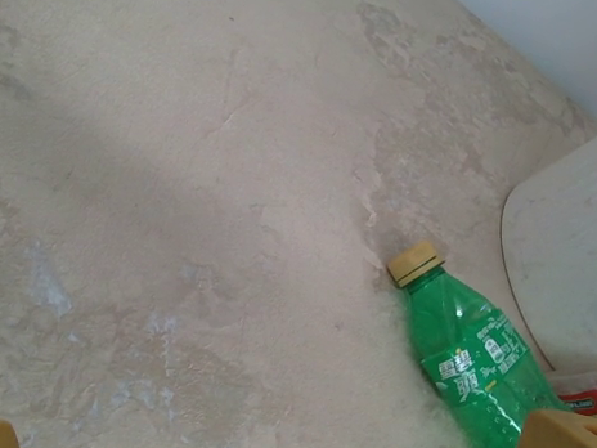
Which way does the green bottle located at (486, 375) travel if it's shoved inward, toward the photo's middle, right or left?
Answer:
Left.
If each object's y is its pixel distance from the top edge of the image, which is nearer zero, the green bottle located at (486, 375) or the yellow cap located at (421, 258)?
Answer:
The yellow cap.
If a pan meant to centre the green bottle located at (486, 375) went the wrong way, which edge of the view would the green bottle located at (486, 375) drift toward, left or right?
Answer:
Right.
